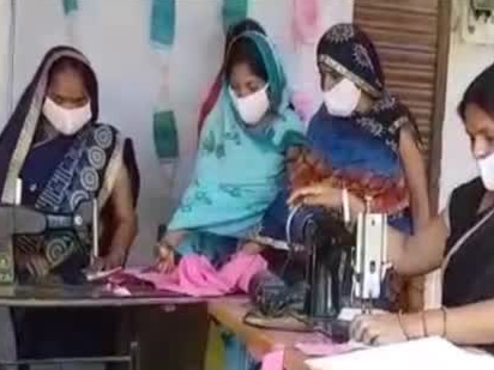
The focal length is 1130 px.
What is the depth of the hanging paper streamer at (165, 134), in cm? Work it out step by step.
Edge pixels: (163, 109), (167, 161)
Physical span ~ 17.1 cm
Span in pixels = sqrt((167 - 163)**2 + (161 - 109)**2) = 52 px
Distance from the camera = focal length * physical span / span in pixels = 1130 * 17.1 / 52 = 371.6 cm
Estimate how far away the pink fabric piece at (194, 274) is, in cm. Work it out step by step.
Edge pixels: (122, 272), (267, 264)
Physical span ~ 36.7 cm
Span in pixels = sqrt((267 - 122)**2 + (272 - 264)**2) = 145 px
Distance from the camera = focal length * physical span / span in pixels = 1130 * 36.7 / 145 = 286.0 cm
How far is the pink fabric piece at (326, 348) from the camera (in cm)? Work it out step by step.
Edge pixels: (294, 347), (366, 347)
Physical span ~ 13.7 cm
Span in pixels = 366 - 294 = 72 px
Distance from the camera = focal length * physical span / span in pixels = 1130 * 13.7 / 72 = 215.0 cm
